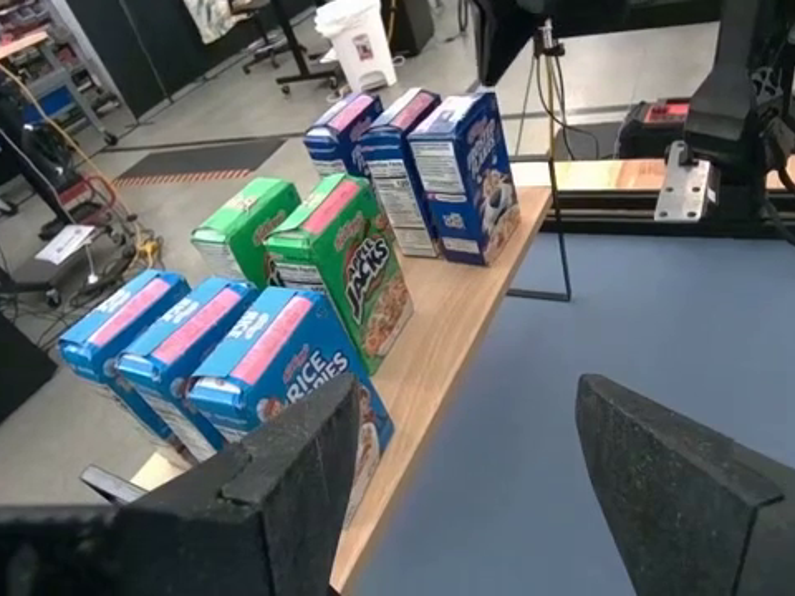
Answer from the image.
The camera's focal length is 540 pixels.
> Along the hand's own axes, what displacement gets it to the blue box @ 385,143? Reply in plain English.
Should be 3.9 centimeters to the left, 3.0 centimeters up and 33.7 centimeters forward.
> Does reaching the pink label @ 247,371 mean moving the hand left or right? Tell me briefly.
Hmm, left.
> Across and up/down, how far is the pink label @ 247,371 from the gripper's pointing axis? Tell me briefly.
It's 8.9 centimeters to the left and 5.7 centimeters down.
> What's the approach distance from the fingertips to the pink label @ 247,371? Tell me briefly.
Roughly 12.1 centimeters.
